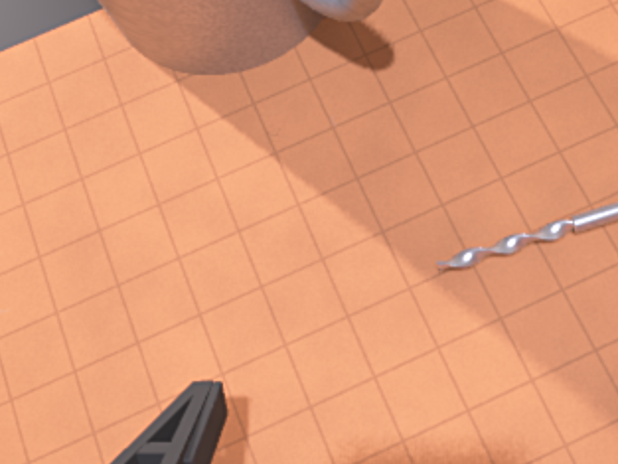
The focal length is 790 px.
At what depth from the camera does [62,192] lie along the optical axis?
257 millimetres

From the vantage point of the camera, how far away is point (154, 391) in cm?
22.7

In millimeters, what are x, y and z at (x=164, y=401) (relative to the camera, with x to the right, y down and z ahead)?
(-39, 47, 225)

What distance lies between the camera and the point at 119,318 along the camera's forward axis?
23.8 cm

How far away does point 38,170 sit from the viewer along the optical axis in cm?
26.2

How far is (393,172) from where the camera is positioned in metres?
0.237

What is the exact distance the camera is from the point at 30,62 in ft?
0.914

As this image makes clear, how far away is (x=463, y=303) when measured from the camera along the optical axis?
21.7 centimetres

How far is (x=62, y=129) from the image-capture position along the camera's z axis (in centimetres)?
26.6

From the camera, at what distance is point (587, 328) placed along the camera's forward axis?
20.7 cm
